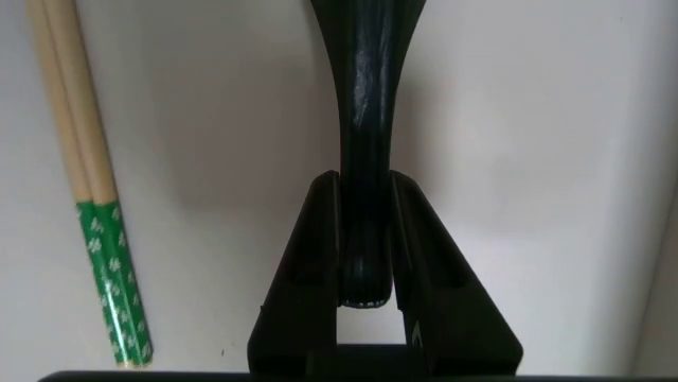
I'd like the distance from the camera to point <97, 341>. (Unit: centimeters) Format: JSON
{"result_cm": 15.0}
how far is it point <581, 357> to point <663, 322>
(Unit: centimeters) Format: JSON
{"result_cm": 4.5}
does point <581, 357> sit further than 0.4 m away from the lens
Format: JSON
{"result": false}
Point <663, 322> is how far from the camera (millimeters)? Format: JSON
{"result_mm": 160}
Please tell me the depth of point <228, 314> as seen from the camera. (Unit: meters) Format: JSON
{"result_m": 0.155}
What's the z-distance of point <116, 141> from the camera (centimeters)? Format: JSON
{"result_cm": 12.8}
